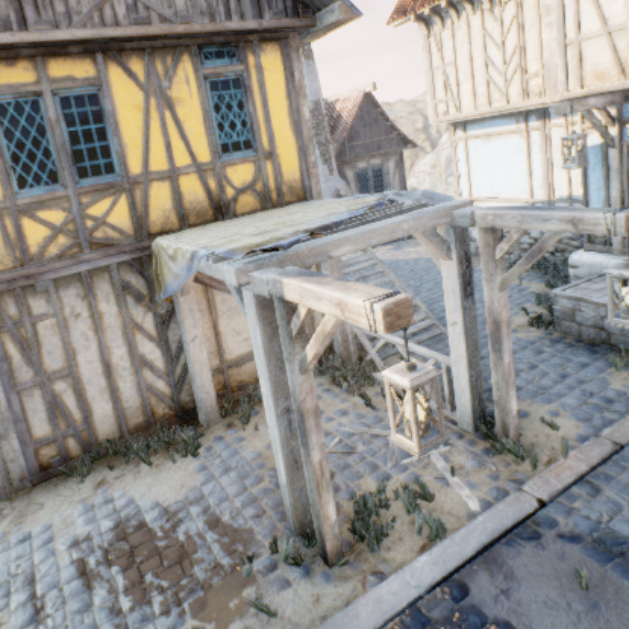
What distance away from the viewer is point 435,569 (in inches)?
197

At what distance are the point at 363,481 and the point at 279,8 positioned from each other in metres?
6.94

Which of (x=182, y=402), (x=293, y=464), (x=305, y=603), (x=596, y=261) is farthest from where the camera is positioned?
(x=596, y=261)

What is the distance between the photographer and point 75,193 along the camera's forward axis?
6.26 metres

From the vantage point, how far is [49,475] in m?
6.97

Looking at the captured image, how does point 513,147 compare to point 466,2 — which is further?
point 513,147

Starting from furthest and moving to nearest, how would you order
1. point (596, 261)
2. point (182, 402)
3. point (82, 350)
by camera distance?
point (596, 261) → point (182, 402) → point (82, 350)

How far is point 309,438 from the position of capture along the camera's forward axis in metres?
4.72

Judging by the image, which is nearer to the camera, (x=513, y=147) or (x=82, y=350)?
(x=82, y=350)

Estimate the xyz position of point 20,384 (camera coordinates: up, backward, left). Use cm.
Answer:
(-96, -648, 409)

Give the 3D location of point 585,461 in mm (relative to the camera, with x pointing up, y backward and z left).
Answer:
(-1581, -6136, -2986)

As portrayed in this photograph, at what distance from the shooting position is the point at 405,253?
16319mm

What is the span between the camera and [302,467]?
5.43 m

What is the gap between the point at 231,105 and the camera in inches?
286

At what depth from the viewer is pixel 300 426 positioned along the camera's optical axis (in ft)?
15.5

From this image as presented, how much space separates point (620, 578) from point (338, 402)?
401 centimetres

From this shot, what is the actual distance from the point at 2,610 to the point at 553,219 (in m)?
6.76

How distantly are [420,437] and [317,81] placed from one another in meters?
18.8

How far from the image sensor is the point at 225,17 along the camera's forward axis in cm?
665

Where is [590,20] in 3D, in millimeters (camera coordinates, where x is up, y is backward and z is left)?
(5202, -8540, -4819)

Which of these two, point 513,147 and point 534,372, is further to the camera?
point 513,147

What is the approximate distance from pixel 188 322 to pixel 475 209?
4.25 m

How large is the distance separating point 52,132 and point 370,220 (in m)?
4.41
